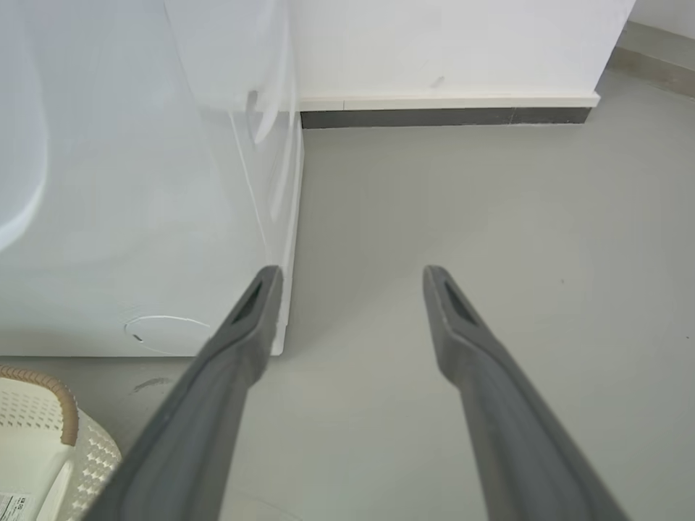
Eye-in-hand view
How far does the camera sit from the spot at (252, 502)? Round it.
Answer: 15 in
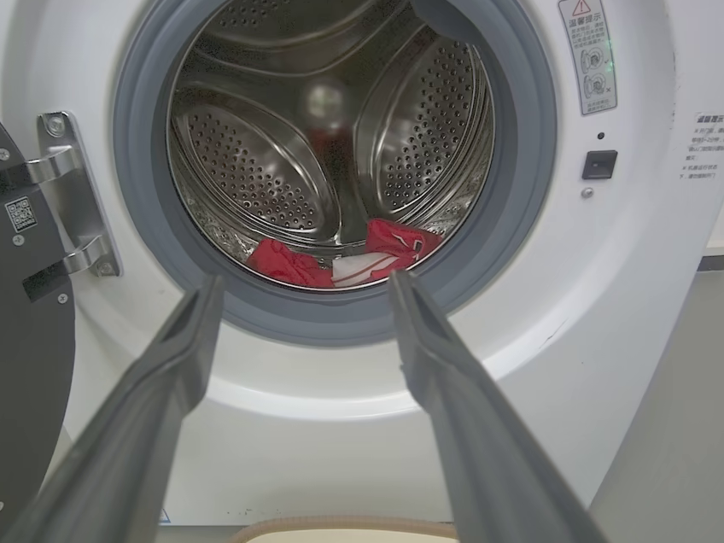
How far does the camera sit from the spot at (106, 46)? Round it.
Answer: 11 in
